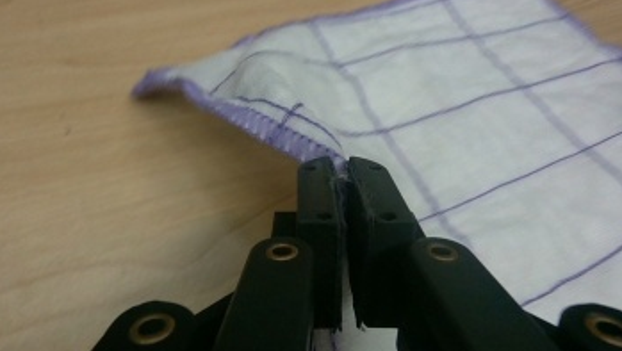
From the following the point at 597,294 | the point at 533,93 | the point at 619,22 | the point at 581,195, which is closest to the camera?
the point at 597,294

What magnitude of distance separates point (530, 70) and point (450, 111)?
0.242 ft

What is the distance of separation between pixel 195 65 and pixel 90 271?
10.2 cm

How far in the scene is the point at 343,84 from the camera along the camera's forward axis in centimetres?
19.6

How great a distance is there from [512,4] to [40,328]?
1.047 feet

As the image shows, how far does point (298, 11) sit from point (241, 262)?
6.02 inches

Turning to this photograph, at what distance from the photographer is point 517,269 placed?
0.156 m

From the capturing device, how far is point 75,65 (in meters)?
0.171

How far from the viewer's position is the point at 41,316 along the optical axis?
115mm

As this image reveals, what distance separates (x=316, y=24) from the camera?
21.7cm

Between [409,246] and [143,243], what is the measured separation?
97mm

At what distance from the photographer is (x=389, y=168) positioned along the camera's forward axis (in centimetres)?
17.2

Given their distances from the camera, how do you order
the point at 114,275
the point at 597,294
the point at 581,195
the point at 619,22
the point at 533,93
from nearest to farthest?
the point at 114,275, the point at 597,294, the point at 581,195, the point at 533,93, the point at 619,22

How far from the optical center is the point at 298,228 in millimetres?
78

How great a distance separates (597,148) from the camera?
0.202m

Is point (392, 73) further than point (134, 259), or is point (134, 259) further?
point (392, 73)

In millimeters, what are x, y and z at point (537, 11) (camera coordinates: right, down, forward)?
(159, -115, 273)

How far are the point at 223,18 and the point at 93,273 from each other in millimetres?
145

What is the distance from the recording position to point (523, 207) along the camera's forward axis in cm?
17.3

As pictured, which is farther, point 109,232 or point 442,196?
point 442,196

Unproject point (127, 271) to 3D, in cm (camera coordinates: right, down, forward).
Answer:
(-6.1, 3.2, 12.7)

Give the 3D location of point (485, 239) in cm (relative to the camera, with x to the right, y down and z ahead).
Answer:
(7.2, 2.6, 16.0)

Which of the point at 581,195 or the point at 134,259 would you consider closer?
the point at 134,259
